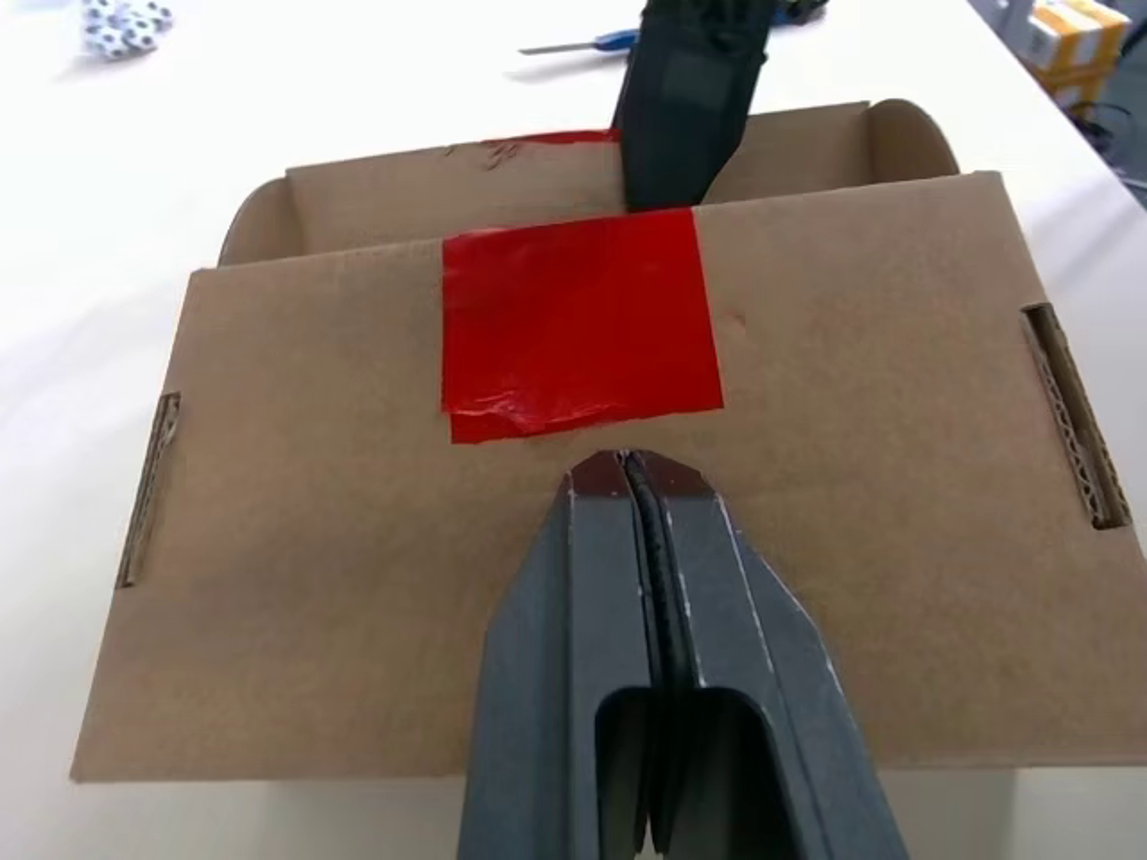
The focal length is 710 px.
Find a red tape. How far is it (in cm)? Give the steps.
Location: (576, 323)
Endpoints: (444, 341), (707, 309)
Span in the image = sqrt((707 - 444)**2 + (341 - 309)**2) = 265 px
Real span ~ 4.4 cm
Distance from the camera = focal length * real span / span in the image = 710 * 4.4 / 265 = 11.8 cm
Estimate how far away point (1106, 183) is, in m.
0.264
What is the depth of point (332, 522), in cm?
11.2
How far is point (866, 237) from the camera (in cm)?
11.7
